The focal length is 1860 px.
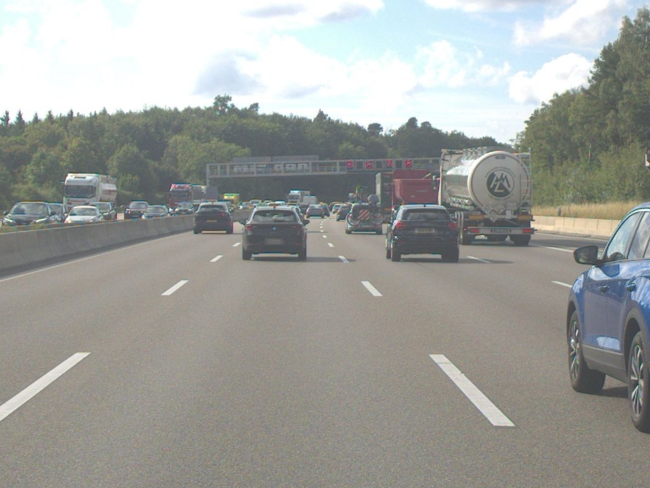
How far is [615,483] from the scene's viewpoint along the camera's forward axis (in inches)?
401

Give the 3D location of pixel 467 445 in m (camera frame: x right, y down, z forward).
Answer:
(0.89, 1.25, 11.69)

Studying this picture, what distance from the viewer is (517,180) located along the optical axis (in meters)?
66.7

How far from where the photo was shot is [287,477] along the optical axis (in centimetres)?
1030

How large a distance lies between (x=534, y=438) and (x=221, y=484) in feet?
9.05

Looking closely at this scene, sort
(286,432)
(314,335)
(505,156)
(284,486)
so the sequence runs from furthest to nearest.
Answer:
(505,156)
(314,335)
(286,432)
(284,486)

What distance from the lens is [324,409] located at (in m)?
13.7

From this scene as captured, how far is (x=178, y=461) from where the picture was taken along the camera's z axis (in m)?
10.9

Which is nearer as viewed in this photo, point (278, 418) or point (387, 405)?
point (278, 418)

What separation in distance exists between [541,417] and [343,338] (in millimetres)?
7420

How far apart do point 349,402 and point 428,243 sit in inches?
1316

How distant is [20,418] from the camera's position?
13.0m

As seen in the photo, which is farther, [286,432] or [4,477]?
[286,432]

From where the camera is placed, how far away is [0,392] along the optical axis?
1474 centimetres

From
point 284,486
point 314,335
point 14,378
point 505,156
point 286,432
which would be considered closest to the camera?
point 284,486

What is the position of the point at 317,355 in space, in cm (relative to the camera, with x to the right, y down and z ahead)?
(-7, 110, 1841)

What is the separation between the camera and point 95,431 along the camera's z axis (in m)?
12.3

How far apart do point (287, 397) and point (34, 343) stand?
5.86m

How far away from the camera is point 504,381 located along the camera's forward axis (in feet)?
51.6

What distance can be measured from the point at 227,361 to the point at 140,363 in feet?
2.76

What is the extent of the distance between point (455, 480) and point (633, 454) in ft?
5.05

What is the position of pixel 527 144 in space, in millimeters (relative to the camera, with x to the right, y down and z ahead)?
(7324, -3550, 67262)

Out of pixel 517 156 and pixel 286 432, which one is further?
pixel 517 156
